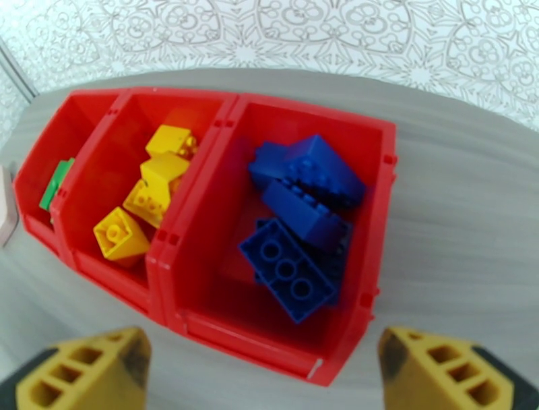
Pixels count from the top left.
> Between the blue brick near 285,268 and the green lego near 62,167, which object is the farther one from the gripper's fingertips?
The green lego.
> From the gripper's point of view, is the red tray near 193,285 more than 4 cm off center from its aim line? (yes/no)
Yes.
